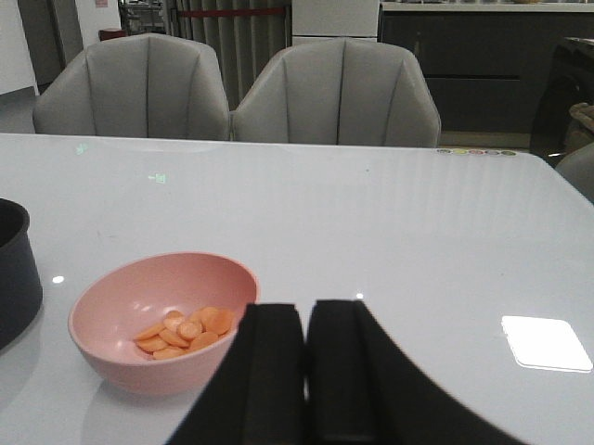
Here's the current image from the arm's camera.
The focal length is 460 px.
Of the surface at (375, 58) and the surface at (153, 284), which is a longer way from the camera?
the surface at (375, 58)

Which is nearer in depth, the surface at (246, 185) or the surface at (327, 260)?
the surface at (327, 260)

What distance separates the surface at (62, 165) from the surface at (246, 185)?
about 33.2 cm

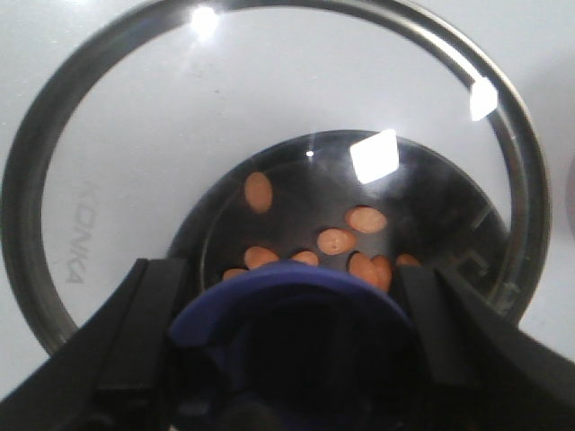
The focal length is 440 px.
Of the surface at (546, 27) and the surface at (444, 299), which is a longer way from the camera?
the surface at (546, 27)

Which is nearer in depth, the surface at (250, 168) or the surface at (212, 329)?
the surface at (212, 329)

What distance separates the surface at (546, 27) from the surface at (444, 299)?
about 28.5 cm

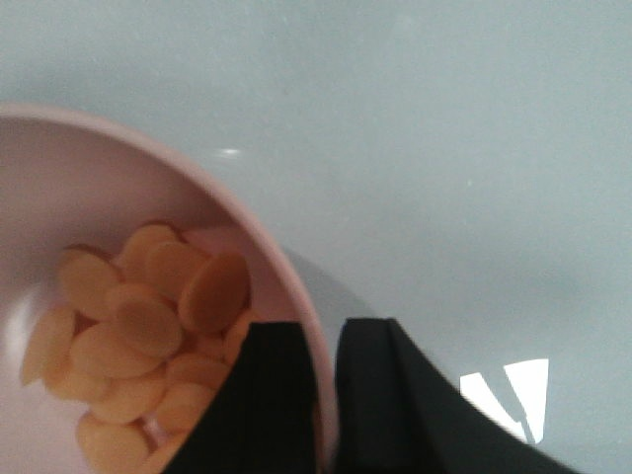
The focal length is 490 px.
Which is nearer in depth, the surface at (31, 249) or the surface at (489, 418)?
the surface at (489, 418)

What distance separates the surface at (595, 304) from the surface at (532, 202)?
about 3.4 cm

